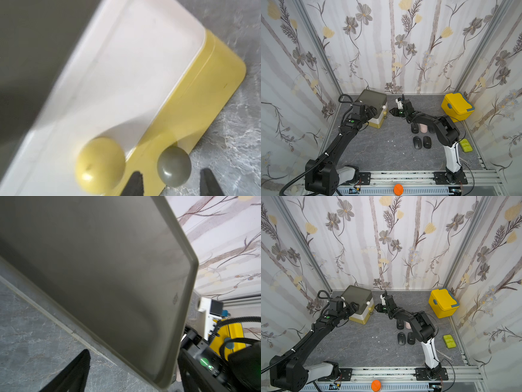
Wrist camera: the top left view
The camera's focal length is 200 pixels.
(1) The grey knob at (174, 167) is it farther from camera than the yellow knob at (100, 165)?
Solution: Yes.
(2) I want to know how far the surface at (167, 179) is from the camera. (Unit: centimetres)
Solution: 16.2 cm.
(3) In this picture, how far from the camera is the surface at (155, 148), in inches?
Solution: 6.5 in.
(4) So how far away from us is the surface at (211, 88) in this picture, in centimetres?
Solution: 15.1 cm.
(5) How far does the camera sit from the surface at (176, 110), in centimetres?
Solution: 14.7 cm.
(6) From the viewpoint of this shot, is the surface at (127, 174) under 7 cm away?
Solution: No.
